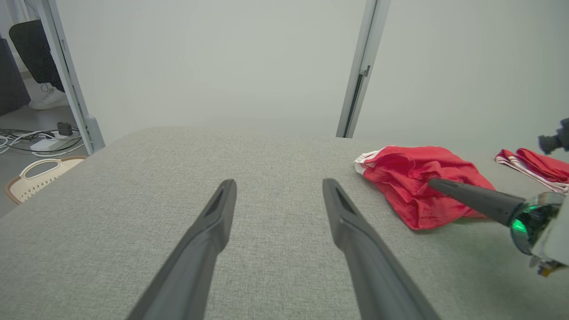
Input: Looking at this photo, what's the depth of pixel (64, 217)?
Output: 9.5 inches
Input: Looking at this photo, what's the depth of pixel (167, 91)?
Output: 31.3 inches
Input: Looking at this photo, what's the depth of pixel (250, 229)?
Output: 9.6 inches
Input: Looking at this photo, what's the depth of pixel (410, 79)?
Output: 28.8 inches
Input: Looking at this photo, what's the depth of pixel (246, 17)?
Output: 26.3 inches
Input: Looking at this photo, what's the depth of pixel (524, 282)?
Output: 8.3 inches
